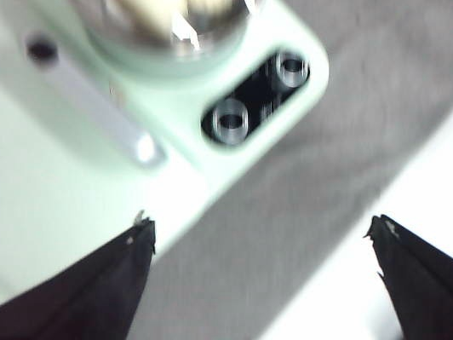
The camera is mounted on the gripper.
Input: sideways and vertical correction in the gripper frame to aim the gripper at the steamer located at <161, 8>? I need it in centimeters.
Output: Shift 8 cm to the left and 6 cm up.
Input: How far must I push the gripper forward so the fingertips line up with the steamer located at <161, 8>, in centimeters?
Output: 20 cm from the fingertips.
